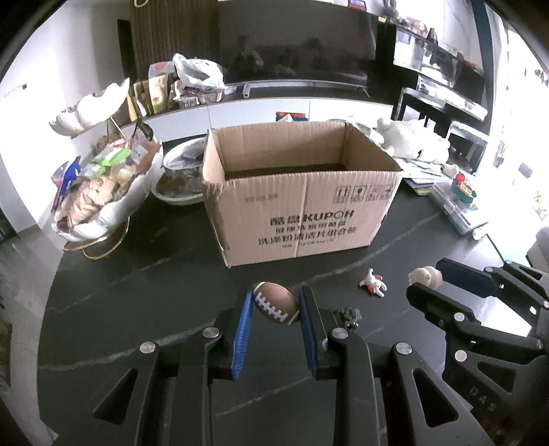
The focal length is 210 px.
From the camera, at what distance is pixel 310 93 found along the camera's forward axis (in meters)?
1.183

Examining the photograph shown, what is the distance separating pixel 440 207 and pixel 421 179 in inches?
3.38

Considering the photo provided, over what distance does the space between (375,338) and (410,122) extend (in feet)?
1.749

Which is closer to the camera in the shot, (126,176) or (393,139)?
(126,176)

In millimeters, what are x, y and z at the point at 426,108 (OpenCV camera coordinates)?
(1341, -1149, 1248)

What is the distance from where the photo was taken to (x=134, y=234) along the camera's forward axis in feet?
1.150

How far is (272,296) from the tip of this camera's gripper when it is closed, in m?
0.020

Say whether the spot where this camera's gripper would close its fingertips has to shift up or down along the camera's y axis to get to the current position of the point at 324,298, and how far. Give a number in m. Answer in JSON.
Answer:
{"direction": "down", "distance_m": 0.046}

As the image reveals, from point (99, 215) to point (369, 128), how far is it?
0.567 meters

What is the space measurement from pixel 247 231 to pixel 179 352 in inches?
7.28

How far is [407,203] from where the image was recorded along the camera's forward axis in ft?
1.309

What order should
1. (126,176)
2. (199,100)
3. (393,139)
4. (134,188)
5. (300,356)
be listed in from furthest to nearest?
1. (199,100)
2. (393,139)
3. (126,176)
4. (134,188)
5. (300,356)

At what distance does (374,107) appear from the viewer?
1171 mm

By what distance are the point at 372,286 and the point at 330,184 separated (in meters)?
0.158

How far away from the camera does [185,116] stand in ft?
3.558

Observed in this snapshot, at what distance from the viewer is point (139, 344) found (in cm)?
22.2

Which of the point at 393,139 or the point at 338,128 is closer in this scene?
the point at 338,128

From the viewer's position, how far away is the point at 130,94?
2.944 ft

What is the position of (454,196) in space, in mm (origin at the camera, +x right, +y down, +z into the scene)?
(433, -102, 365)

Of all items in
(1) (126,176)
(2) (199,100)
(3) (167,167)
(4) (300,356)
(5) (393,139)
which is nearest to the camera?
(4) (300,356)

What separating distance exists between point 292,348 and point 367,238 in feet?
0.643

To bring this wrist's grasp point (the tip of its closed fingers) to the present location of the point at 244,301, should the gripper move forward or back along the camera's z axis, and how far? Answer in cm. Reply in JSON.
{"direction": "back", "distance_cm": 2.7}

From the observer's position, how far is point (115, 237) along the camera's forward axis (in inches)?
13.57

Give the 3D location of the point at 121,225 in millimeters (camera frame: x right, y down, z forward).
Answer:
(-326, -27, 365)

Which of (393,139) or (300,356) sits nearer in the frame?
(300,356)

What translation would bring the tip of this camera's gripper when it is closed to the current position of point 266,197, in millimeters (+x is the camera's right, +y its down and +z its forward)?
(-9, -76, 80)

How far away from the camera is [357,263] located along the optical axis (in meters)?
0.307
